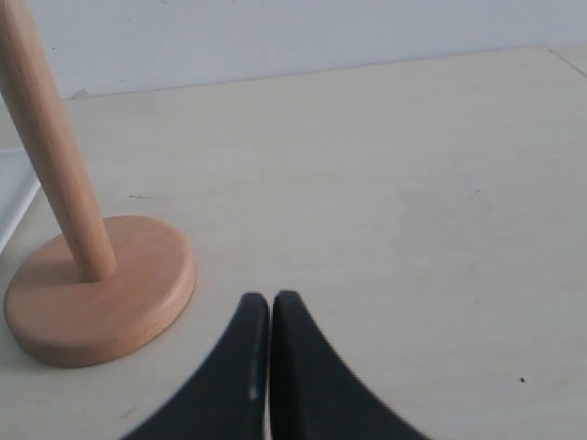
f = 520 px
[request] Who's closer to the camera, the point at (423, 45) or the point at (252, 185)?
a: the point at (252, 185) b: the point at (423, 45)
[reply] a
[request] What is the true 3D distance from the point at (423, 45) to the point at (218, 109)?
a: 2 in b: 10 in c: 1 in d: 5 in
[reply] b
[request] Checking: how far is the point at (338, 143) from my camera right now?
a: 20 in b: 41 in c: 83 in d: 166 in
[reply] a
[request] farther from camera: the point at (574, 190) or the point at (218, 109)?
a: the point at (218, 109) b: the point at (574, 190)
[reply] a
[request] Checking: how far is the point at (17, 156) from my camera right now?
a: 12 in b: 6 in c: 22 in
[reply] c
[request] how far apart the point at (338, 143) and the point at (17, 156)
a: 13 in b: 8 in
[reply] a
